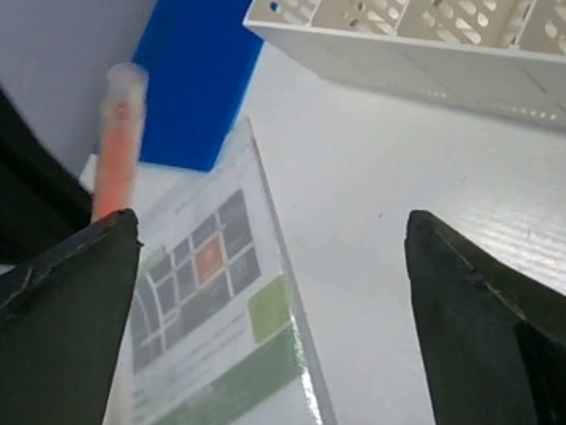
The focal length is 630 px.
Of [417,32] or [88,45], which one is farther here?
[88,45]

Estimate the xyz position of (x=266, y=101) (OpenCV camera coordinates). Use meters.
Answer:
(-0.015, -0.101, 0.567)

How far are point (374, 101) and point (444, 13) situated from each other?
8.2 centimetres

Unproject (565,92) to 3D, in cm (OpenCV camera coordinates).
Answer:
(13.5, -5.8, 29.5)

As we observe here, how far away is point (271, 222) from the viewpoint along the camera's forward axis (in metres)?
0.503

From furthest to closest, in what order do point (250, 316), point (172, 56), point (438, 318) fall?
point (172, 56), point (250, 316), point (438, 318)

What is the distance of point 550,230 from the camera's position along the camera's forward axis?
1.112 feet

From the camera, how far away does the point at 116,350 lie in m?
0.133

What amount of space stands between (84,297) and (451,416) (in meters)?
0.066

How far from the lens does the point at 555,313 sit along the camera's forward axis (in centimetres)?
8.5

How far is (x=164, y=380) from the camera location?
0.532 m

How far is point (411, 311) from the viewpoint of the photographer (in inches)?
15.22

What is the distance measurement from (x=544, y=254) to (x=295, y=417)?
0.190m

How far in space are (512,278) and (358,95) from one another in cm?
39.7

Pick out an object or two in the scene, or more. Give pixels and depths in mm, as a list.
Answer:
- pen [116, 148]: 142 mm

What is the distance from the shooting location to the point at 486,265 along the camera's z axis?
10.6 cm

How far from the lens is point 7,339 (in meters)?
0.084

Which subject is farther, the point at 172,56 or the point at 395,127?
the point at 172,56
